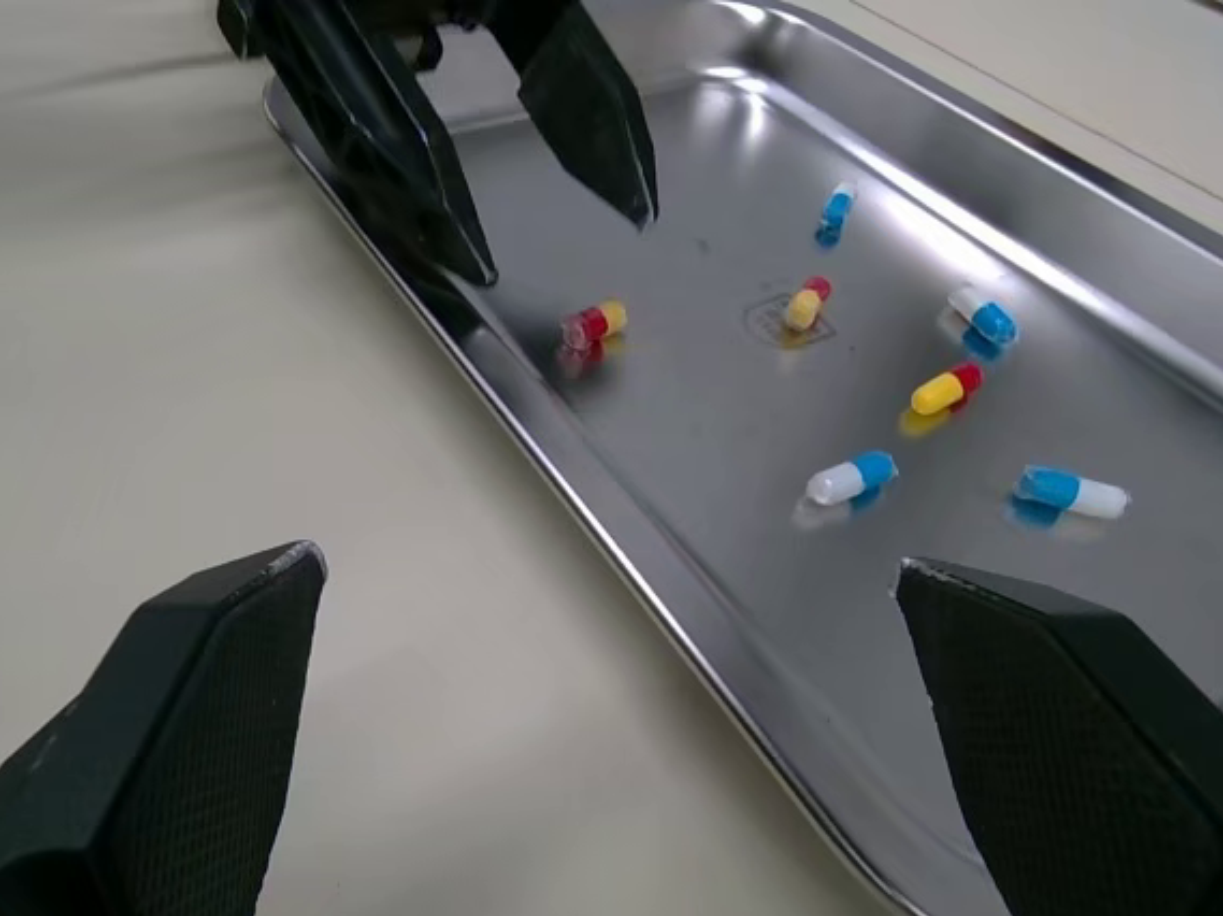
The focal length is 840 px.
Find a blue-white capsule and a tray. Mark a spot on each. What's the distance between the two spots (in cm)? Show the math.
Blue-white capsule: pixel (1056, 489), depth ~ 18.4 cm
Tray: pixel (684, 450), depth ~ 19.0 cm
Gap across the image ~ 8.3 cm
Depth gap = 19.0 - 18.4 = 0.6 cm
Total distance = sqrt(gap across the image**2 + depth gap**2) = sqrt(8.3**2 + 0.6**2) = 8.3 cm
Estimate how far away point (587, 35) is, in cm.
20.4
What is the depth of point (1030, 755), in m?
0.07
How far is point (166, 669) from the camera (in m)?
0.07
